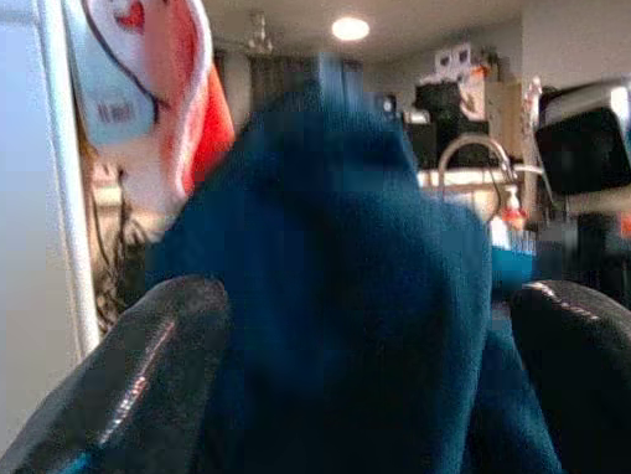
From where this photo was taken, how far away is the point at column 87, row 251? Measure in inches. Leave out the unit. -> 11.6
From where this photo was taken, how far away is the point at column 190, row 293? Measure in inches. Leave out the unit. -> 3.4
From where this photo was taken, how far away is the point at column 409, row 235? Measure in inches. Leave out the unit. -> 4.4
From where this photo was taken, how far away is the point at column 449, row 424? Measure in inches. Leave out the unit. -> 4.0
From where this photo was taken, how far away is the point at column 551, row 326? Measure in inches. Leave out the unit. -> 3.4
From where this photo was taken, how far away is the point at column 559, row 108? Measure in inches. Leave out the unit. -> 8.3
